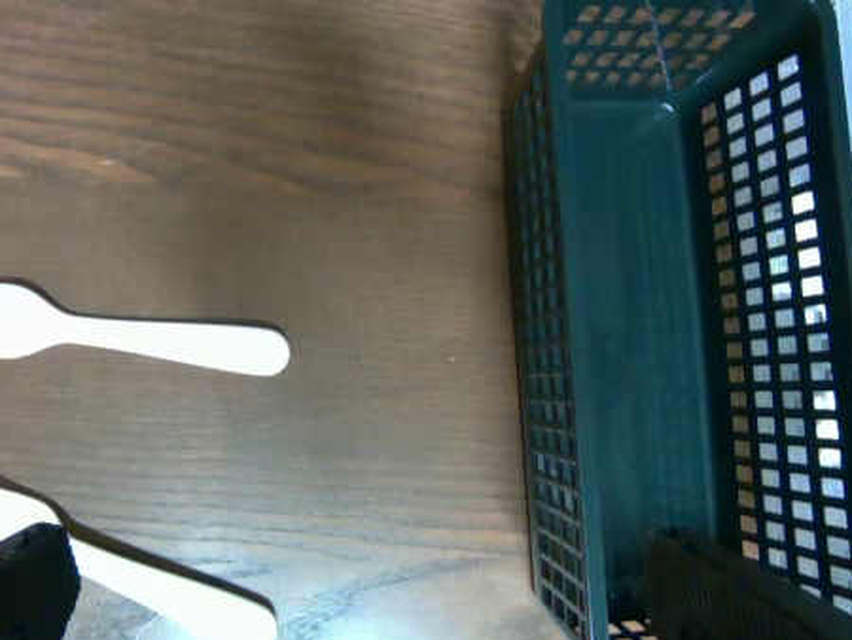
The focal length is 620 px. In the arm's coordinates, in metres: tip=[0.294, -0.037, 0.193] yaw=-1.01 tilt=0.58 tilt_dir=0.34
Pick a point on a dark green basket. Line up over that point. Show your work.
Dark green basket: at (703, 423)
Spot straight below the gripper: (289, 456)
Error right in the image ~ 0.215 m
Error up in the image ~ 0.017 m
Image right, in the arm's axes = (cos(yaw), sin(yaw)) = (cos(-1.01), sin(-1.01)) = (0.532, -0.847)
Image up, in the arm's axes = (-sin(yaw), cos(yaw)) = (0.847, 0.532)
Move = error right * image right + error up * image up = 0.215 * (0.532, -0.847) + 0.017 * (0.847, 0.532) = (0.129, -0.173) m
Goal = tip + move = (0.294, -0.037) + (0.129, -0.173) = (0.423, -0.210) m
Length of the move = sqrt(0.129**2 + (-0.173)**2) = 0.216 m
Already lined up (within 0.02 m)? 0.216 >= 0.02, so no
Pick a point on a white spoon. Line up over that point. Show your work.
White spoon: at (0, 322)
Spot straight below the gripper: (289, 456)
Error right in the image ~ -0.135 m
Error up in the image ~ 0.060 m
Image right, in the arm's axes = (cos(yaw), sin(yaw)) = (cos(-1.01), sin(-1.01)) = (0.532, -0.847)
Image up, in the arm's axes = (-sin(yaw), cos(yaw)) = (0.847, 0.532)
Move = error right * image right + error up * image up = -0.135 * (0.532, -0.847) + 0.060 * (0.847, 0.532) = (-0.021, 0.146) m
Goal = tip + move = (0.294, -0.037) + (-0.021, 0.146) = (0.273, 0.109) m
Length of the move = sqrt((-0.021)**2 + 0.146**2) = 0.148 m
Already lined up (within 0.02 m)? 0.148 >= 0.02, so no
